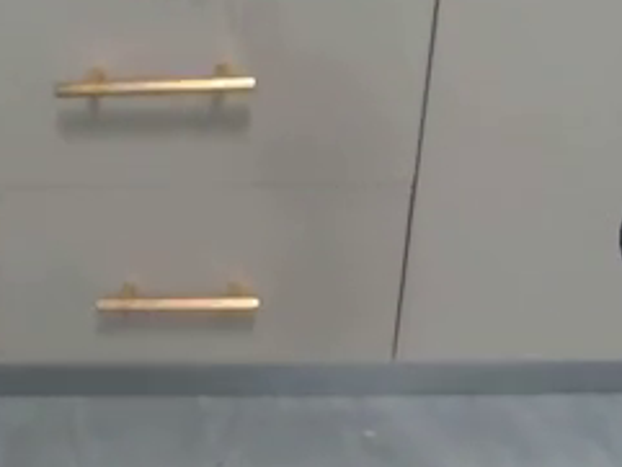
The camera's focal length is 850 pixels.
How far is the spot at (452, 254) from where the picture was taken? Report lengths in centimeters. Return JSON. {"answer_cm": 79.6}
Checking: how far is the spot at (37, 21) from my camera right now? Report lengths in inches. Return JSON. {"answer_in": 23.8}
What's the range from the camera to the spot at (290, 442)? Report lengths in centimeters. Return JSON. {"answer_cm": 89.3}
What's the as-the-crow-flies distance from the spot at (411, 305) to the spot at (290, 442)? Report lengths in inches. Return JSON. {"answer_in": 7.9}
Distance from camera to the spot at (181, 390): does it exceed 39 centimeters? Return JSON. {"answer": true}
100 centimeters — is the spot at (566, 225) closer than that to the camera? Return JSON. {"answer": true}
